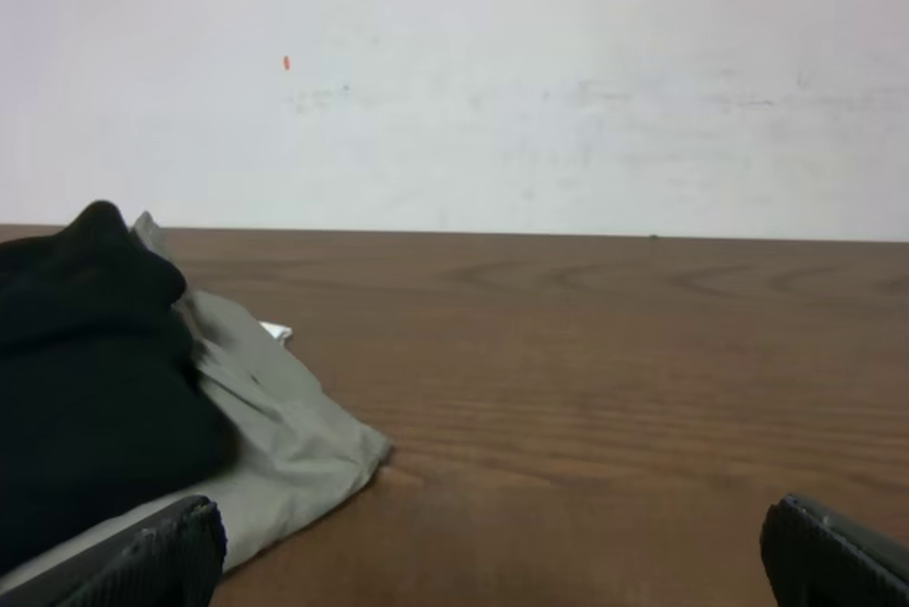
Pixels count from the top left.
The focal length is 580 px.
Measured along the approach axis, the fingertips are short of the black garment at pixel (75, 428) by 12.5 centimetres.
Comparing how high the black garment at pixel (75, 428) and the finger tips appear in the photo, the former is higher.
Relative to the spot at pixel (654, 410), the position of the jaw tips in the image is lower.
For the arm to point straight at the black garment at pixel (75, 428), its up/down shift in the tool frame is 7.4 centimetres down.
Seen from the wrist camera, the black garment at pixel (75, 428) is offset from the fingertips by 17.6 centimetres left.
